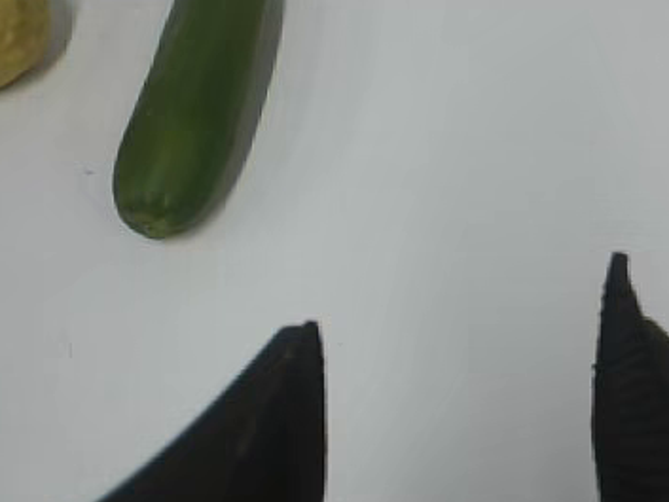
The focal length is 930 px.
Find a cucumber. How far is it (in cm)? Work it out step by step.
Location: (184, 127)
Edges: (153, 60), (248, 93)
Size in the image = √((248 − 153)² + (93 − 60)²) = 101 px
Physical size ≈ 4.0 cm
Depth = focal length × physical size ÷ size in the image = 930 × 4.0 ÷ 101 = 36.8 cm
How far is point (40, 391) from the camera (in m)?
0.343
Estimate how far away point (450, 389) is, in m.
0.353
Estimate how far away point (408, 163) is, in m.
0.410
